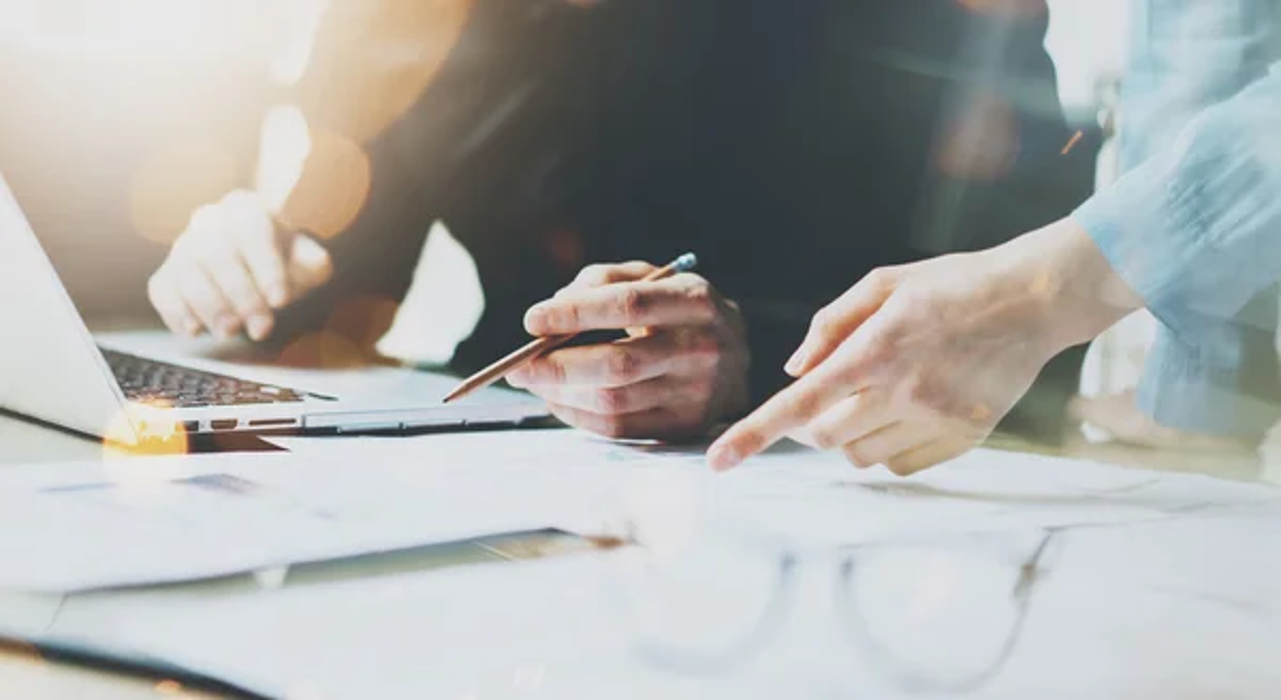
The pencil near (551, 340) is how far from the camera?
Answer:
Somewhere near 78.6cm.
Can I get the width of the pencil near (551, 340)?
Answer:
The pencil near (551, 340): about 0.6cm.
